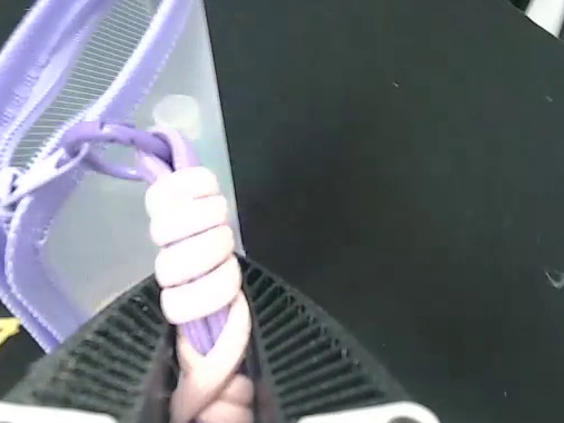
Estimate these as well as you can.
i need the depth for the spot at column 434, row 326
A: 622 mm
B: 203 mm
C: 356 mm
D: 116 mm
C: 356 mm
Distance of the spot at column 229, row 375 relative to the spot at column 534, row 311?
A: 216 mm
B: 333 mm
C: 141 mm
B: 333 mm
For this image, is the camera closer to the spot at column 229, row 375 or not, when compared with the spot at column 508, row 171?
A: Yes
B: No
A: Yes
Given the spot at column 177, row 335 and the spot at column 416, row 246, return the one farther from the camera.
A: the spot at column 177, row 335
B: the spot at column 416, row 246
B: the spot at column 416, row 246
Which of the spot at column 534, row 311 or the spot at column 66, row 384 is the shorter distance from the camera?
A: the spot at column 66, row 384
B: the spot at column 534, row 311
A: the spot at column 66, row 384
